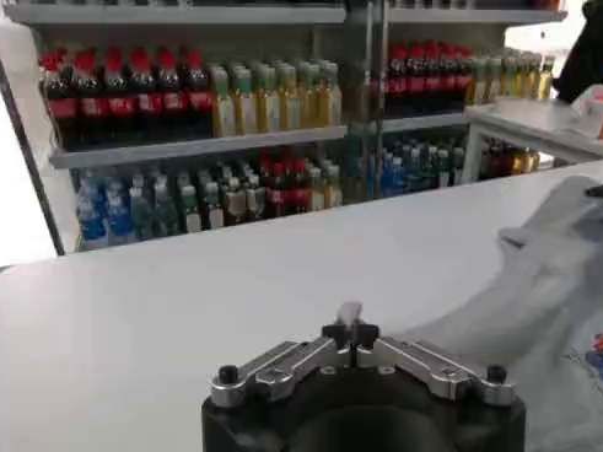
Query: Determine whether the spot at <106, 394> or the spot at <545, 289> is closer to the camera.
Result: The spot at <106, 394>
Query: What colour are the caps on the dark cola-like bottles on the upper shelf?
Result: Red
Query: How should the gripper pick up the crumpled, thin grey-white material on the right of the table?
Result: Pinch a fold of it gently and lift slowly so it doesn't snag or tear.
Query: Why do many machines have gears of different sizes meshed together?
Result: Gears of different sizes trade speed for turning force, or the other way round.
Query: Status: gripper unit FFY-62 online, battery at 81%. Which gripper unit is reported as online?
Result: FFY-62
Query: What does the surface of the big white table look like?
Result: It is plain and smooth, with no pattern on it.
